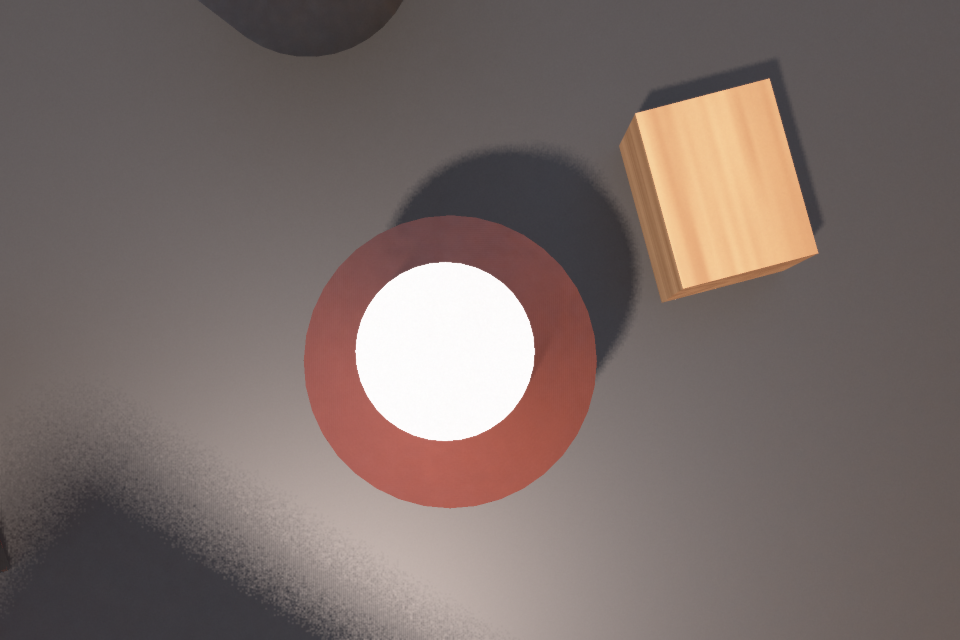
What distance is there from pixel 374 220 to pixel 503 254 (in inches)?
4.34

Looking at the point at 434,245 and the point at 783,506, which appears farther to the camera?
the point at 783,506

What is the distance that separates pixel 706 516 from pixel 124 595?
149 mm

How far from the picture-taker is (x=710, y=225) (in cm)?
34.7

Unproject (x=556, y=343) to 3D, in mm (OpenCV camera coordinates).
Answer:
(14, 4, 279)

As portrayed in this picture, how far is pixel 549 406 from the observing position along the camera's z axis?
28.0 centimetres

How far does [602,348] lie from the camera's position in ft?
1.267

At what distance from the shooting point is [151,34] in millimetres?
392

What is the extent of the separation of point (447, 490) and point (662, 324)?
0.388ft

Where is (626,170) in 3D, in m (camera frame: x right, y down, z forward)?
(0.038, -0.038, 0.388)

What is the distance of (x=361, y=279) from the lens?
28.4 cm

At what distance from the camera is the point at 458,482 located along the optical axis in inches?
11.14

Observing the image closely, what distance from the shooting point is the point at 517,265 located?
283mm

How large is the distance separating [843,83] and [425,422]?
190mm

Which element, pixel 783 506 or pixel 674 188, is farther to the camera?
pixel 783 506

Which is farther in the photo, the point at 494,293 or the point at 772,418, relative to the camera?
the point at 772,418

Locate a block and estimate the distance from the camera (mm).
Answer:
[716,190], 347 mm

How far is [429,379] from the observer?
0.252m
